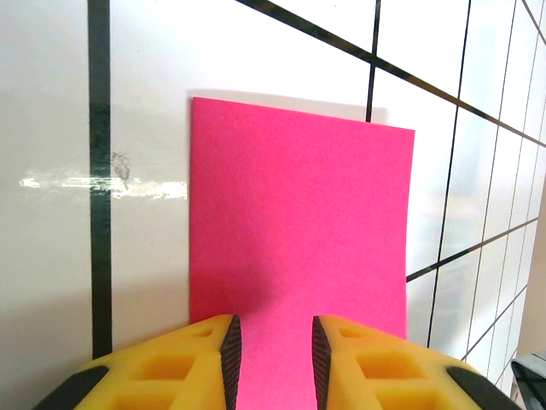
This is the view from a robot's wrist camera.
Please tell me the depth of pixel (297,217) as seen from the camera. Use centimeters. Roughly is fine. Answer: 11
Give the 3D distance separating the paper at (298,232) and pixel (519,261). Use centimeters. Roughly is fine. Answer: 44
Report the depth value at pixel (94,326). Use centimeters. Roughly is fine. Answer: 7
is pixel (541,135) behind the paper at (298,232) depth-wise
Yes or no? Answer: Yes.
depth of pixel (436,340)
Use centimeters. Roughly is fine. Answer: 23
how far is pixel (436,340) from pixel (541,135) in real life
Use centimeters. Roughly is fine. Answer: 34
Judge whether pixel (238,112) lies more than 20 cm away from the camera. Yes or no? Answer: No.
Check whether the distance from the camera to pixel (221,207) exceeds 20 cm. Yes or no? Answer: No.
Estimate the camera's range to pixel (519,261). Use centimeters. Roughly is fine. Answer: 42
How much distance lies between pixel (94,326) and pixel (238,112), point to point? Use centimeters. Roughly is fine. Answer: 6
